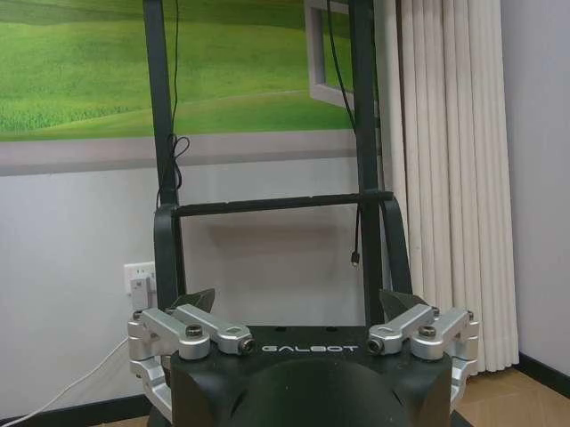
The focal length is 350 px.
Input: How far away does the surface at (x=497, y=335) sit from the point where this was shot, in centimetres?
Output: 102.9
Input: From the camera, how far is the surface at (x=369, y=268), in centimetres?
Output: 94.5
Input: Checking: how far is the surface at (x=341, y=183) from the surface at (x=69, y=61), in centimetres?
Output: 80.5
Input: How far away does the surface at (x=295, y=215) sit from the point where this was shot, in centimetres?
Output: 103.6
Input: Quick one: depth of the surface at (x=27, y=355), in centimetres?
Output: 90.7
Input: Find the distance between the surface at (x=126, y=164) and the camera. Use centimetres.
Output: 92.9
